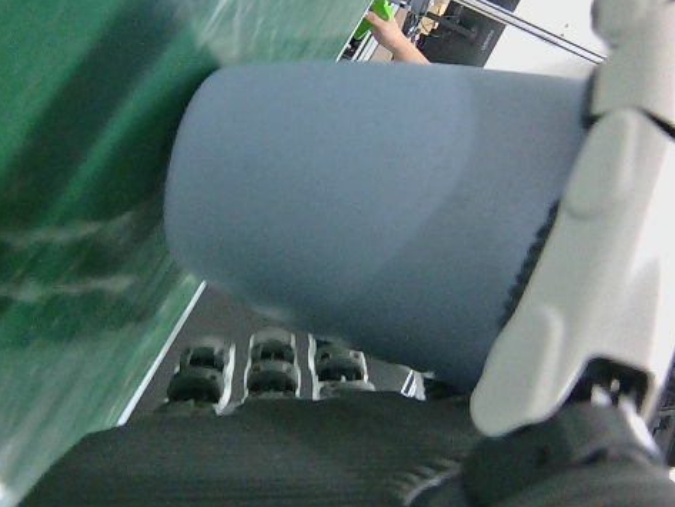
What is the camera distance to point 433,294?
0.369 feet

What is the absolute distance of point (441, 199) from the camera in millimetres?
108

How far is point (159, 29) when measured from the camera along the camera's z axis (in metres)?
0.111

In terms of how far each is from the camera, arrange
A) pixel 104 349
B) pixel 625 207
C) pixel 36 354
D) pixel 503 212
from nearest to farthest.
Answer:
pixel 625 207 → pixel 503 212 → pixel 36 354 → pixel 104 349

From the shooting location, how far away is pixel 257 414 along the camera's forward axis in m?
0.096

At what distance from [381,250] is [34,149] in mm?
58

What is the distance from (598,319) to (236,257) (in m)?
0.076

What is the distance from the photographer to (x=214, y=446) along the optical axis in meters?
0.088

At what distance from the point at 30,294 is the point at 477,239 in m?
0.082

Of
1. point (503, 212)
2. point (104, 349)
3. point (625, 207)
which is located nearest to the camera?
point (625, 207)

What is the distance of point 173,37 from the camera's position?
119 mm

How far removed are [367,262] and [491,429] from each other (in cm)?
4.5

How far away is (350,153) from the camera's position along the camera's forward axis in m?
0.115

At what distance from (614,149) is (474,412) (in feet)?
0.114

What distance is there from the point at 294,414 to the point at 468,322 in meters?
0.034

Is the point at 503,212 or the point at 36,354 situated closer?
the point at 503,212

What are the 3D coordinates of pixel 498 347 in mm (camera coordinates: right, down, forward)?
(19, 11, 80)

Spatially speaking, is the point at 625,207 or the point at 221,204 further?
the point at 221,204

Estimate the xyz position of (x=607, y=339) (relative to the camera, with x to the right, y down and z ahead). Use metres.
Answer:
(0.028, 0.009, 0.072)

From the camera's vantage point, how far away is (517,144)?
10.7cm

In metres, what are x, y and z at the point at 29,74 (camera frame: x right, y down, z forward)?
(-0.040, -0.023, 0.083)

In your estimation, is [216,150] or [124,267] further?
[124,267]

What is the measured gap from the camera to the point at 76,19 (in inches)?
3.40
